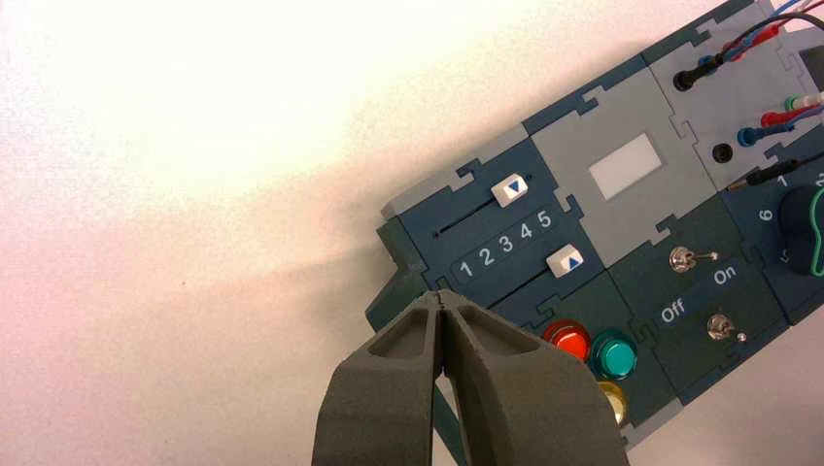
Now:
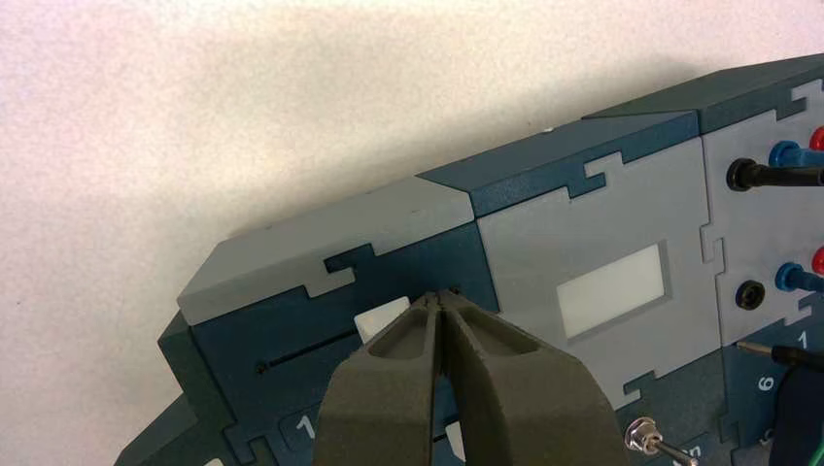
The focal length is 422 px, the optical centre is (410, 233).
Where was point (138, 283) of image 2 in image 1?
[336, 250]
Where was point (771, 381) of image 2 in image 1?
[769, 212]
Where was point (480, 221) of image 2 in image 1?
[532, 137]
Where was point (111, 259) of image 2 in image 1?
[319, 237]
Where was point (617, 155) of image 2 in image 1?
[599, 87]
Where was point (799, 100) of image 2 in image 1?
[704, 32]
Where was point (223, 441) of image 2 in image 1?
[423, 280]
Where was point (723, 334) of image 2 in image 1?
[715, 183]
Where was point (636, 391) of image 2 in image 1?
[666, 229]
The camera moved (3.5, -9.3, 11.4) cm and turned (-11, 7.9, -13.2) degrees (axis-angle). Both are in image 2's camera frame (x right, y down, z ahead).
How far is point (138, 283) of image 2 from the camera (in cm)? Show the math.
Match in image 1: (336, 250)
Lens distortion: small
With the camera's turn undone = (336, 250) rotated by (11, -7.9, 13.2) degrees = (280, 143)
Shift in x = 280 - 138 = 142 px
Pixels from centre = 280 - 410 = -130 px
Depth = (focal length * move right - pixels from centre * move ahead) / shift = (422 * 3.5 - (-130) * 11.4) / 142 = (1477 - (-1482)) / 142 = 2959 / 142 = 20.8 cm
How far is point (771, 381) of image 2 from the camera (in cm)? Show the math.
Match in image 1: (769, 212)
Lens distortion: small
With the camera's turn undone = (769, 212) rotated by (11, -7.9, 13.2) degrees = (686, 206)
Shift in y = 206 - 381 = -175 px
Pixels from centre = 206 - 233 = -27 px
Depth = (focal length * move down - pixels from centre * move ahead) / shift = (422 * (-9.3) - (-27) * 11.4) / (-175) = (-3924.6 - (-307.8)) / (-175) = -3616.8 / (-175) = 20.7 cm
